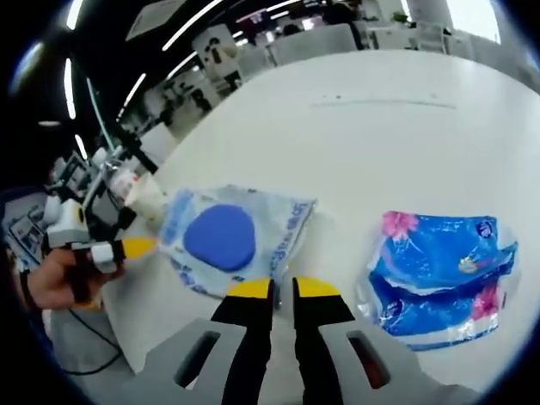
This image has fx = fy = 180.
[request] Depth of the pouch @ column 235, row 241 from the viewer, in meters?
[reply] I'd say 0.178 m.
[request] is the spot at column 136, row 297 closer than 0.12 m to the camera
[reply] No
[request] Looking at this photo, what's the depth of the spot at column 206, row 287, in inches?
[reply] It's roughly 6.4 in from the lens.
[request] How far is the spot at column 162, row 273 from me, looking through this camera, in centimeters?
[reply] The depth is 21.4 cm.
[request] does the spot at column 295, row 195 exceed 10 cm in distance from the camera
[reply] Yes
